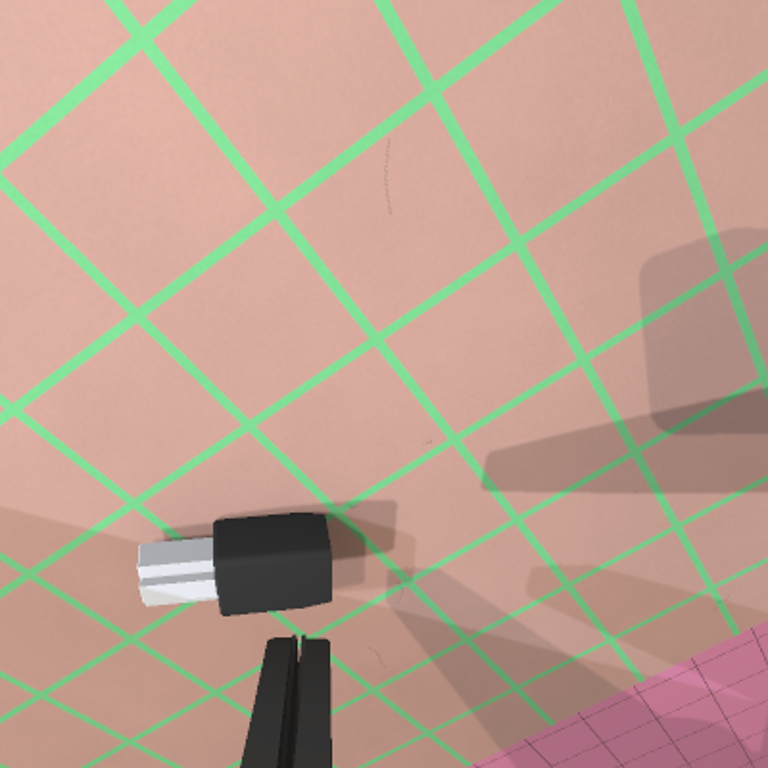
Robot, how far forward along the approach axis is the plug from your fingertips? 2.4cm
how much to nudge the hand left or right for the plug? 1.3cm left
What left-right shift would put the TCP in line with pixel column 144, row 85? 2.1cm left
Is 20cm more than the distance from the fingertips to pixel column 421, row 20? Yes
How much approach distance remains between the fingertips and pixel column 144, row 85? 4.0cm
